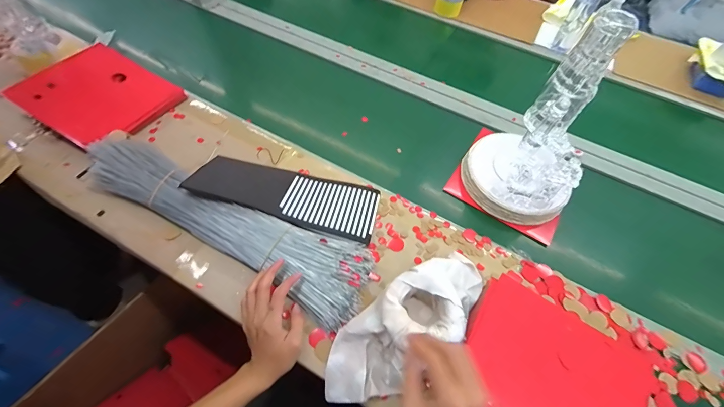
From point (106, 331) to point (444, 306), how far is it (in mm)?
761

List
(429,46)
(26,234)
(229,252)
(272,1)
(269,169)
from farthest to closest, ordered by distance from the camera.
(429,46)
(272,1)
(26,234)
(269,169)
(229,252)

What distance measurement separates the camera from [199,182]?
55.4 centimetres

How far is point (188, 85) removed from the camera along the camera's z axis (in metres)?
1.392

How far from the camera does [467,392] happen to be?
29.7 centimetres

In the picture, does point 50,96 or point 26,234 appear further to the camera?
point 26,234

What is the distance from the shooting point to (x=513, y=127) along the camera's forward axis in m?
0.781

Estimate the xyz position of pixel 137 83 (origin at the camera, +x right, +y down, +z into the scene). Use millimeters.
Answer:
(-504, -270, 720)

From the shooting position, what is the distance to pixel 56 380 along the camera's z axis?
68.4cm

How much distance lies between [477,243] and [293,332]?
13.95 inches

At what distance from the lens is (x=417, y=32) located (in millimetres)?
1416

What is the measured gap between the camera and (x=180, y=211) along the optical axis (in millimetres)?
546

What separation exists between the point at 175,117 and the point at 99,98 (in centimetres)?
15.4

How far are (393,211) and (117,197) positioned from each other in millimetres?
498

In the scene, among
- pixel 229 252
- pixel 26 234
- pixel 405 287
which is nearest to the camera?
pixel 405 287

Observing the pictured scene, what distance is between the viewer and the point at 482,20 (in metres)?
1.141

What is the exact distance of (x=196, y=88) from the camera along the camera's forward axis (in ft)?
4.654

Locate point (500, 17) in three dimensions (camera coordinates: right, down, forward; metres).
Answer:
(0.478, -0.643, 1.109)

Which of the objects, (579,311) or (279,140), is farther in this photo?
(279,140)

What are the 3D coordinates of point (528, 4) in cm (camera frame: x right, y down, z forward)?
(55.3, -66.2, 106.7)

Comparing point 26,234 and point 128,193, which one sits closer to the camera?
point 128,193

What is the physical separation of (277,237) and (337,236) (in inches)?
3.77

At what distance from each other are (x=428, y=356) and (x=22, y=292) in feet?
4.714
